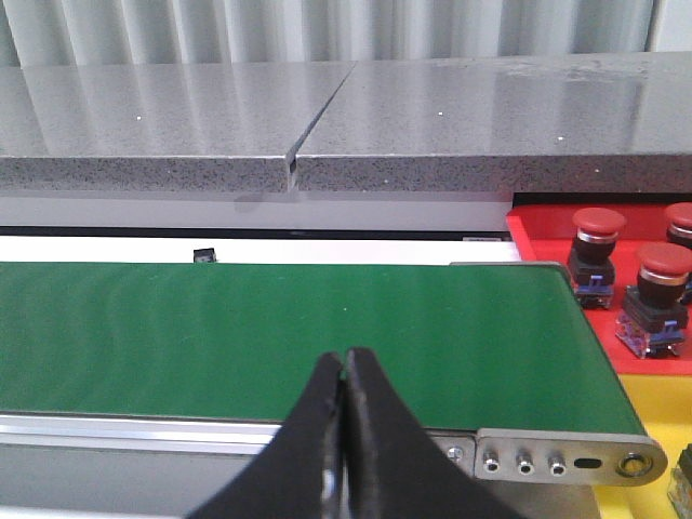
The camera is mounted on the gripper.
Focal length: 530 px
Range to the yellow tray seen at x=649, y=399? about 32.5 cm
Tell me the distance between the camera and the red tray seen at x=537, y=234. about 53.7 cm
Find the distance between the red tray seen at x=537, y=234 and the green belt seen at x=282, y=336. about 32.9 cm
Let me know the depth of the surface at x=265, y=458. about 7.4 cm
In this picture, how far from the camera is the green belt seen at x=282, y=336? about 31.2 cm
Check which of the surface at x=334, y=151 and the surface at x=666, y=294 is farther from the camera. the surface at x=334, y=151
